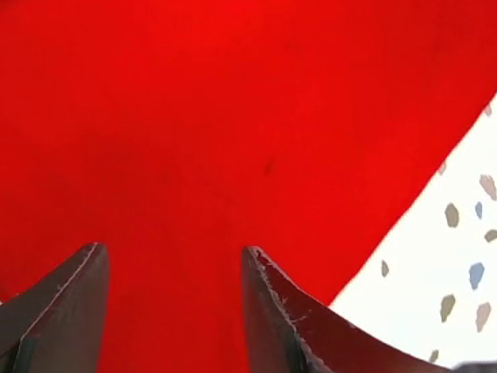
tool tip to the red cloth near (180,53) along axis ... 0.148 m
